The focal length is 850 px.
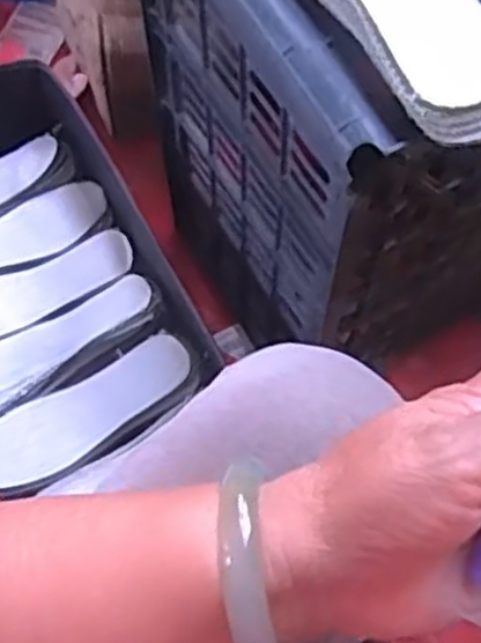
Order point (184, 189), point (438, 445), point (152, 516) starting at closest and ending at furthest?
point (438, 445) < point (152, 516) < point (184, 189)

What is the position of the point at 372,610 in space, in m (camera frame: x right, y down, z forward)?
(0.043, 0.095, 0.283)

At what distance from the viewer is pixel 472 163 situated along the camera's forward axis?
1.868 feet

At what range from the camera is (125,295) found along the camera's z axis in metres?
0.806

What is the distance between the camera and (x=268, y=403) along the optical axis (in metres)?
0.387

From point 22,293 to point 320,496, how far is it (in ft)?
2.029

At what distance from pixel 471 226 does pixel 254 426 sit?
356 mm

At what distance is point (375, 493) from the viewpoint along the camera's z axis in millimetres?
264

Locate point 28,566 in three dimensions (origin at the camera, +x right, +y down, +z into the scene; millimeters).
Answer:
(-73, 84, 285)

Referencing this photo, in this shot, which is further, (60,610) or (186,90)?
(186,90)

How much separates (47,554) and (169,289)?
0.537m

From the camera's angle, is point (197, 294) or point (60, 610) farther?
point (197, 294)

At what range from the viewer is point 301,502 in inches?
10.97

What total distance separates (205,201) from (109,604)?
0.581 metres

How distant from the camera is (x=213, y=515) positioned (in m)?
0.287

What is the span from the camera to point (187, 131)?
2.487 ft

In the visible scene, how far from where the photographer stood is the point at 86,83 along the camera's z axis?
1.023 m

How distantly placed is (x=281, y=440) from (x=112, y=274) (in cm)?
49.5

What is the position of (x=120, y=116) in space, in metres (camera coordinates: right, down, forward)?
(-0.136, -0.231, 0.960)

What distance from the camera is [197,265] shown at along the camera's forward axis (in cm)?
94.0

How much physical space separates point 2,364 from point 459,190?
442mm

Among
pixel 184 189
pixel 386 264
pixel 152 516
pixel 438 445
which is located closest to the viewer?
pixel 438 445

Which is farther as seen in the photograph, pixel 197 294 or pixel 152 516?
pixel 197 294
